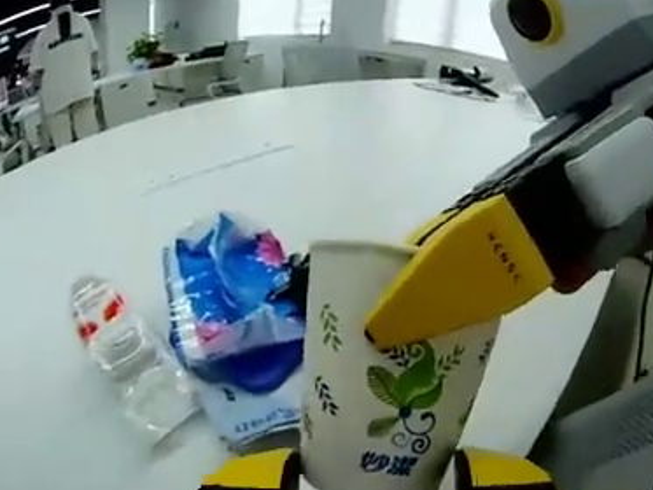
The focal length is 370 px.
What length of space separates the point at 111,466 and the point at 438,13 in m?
3.107

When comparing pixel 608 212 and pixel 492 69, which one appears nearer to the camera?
pixel 608 212

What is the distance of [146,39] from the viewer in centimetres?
304.8

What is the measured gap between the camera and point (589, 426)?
17.5 cm

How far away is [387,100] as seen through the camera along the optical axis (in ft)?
3.697

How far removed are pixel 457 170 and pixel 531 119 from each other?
0.806 meters

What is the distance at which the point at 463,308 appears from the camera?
3.42 inches

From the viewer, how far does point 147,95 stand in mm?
2879

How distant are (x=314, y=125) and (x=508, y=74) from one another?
2.093 m

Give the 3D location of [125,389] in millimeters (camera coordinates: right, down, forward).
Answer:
(-155, 101, 232)

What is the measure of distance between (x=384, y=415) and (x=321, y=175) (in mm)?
493

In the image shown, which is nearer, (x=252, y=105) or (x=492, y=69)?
(x=252, y=105)

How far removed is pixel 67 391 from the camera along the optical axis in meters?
0.230

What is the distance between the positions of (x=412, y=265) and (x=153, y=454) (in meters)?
0.217

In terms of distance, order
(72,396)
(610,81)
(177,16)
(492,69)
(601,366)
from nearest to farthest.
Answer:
(610,81) → (72,396) → (601,366) → (492,69) → (177,16)

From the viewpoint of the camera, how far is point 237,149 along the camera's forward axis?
674 mm

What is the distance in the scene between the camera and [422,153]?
26.72 inches

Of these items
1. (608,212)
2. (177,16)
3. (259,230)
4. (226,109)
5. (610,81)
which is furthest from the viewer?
(177,16)

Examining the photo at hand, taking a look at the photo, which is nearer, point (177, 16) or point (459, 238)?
point (459, 238)

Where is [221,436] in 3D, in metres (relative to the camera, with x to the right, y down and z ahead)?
(-0.067, 0.112, 0.195)

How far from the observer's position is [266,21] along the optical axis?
3.877m

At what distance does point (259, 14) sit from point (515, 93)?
11.869 feet

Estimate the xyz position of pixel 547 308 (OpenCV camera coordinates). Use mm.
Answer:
(216, 59, 314)
